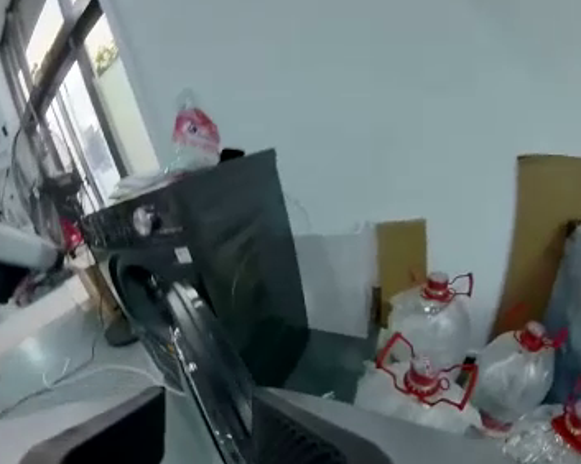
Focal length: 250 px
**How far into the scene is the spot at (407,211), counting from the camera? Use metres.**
roughly 0.995 m

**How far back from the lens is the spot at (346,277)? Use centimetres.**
roughly 98.8 cm

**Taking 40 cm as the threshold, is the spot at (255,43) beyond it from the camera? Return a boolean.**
true

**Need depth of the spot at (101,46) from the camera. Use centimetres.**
roughly 151.1 cm

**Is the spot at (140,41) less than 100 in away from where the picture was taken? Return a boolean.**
true

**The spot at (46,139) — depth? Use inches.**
roughly 91.8 in

